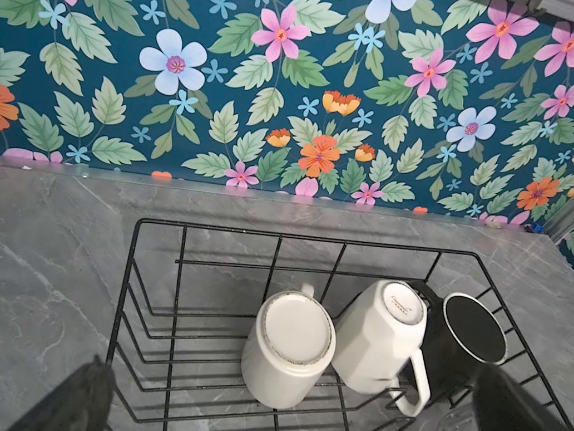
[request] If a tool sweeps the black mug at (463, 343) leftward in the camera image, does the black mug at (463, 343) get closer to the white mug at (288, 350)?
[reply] Yes
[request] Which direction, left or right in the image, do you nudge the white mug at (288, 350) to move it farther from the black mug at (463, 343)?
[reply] Left
